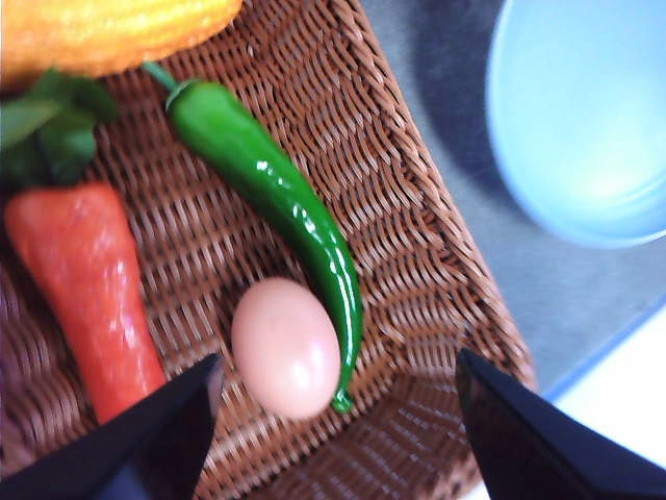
To push the long glossy green chili pepper located at column 213, row 124 off the farther of the photo's left and right edges, which side of it do I poke, right or left? left
With image rows numbered from the top starting at zero, is the row number of the long glossy green chili pepper located at column 213, row 124 smaller than that of the egg located at column 285, row 348? yes
Which side of the long glossy green chili pepper located at column 213, row 124 would you tap to send it away from the middle of the picture, left or right? right
Suppose the image is mirrored top-to-bottom; is the long glossy green chili pepper located at column 213, row 124 then positioned lower in it than the egg located at column 285, row 348? yes
